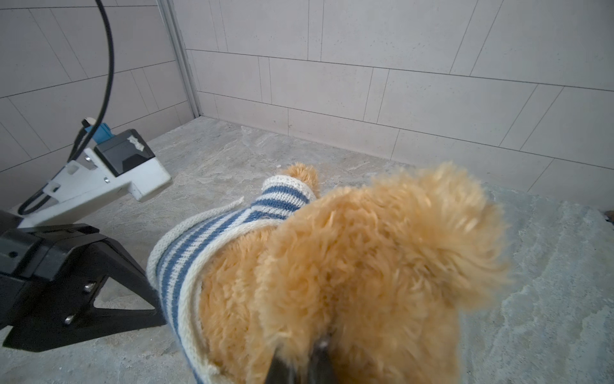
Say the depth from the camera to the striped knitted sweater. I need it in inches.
4.5
